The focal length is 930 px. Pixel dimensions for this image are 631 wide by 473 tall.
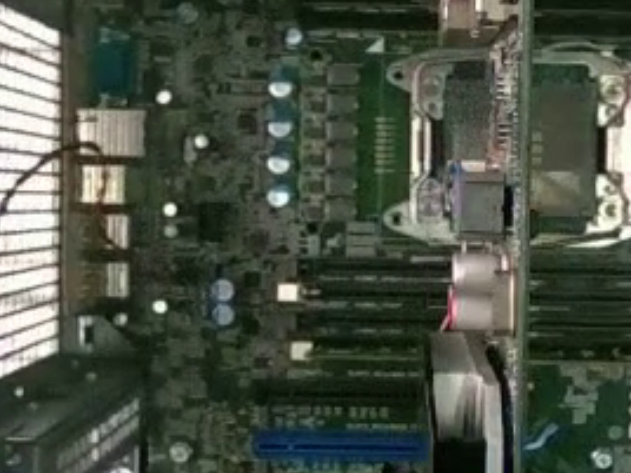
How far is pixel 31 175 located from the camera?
1.005 ft

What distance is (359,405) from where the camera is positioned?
0.36m

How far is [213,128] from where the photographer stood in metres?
0.37

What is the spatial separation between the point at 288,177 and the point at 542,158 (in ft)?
0.32

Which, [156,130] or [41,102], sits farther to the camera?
[156,130]

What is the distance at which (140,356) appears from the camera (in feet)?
1.22

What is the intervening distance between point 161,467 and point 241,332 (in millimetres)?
62

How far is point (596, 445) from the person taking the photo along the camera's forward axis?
35.5 centimetres

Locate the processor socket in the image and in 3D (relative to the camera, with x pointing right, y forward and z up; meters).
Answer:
[566,144], at (0.097, 0.350, 0.036)

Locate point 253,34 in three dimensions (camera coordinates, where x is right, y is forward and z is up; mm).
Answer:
(-23, 363, 78)

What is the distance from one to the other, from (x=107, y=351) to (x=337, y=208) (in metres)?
0.10

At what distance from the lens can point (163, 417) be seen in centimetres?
37.3

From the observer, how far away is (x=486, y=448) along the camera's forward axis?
0.13 metres

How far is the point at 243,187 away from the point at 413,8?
0.312 ft

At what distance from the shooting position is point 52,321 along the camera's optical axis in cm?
33.1

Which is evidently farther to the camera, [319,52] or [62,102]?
[319,52]

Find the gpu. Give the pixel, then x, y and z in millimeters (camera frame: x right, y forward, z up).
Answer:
[469,427], at (23, 135, -28)

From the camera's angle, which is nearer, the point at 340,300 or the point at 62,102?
the point at 62,102

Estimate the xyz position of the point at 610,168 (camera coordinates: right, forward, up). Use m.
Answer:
(0.113, 0.345, 0.026)
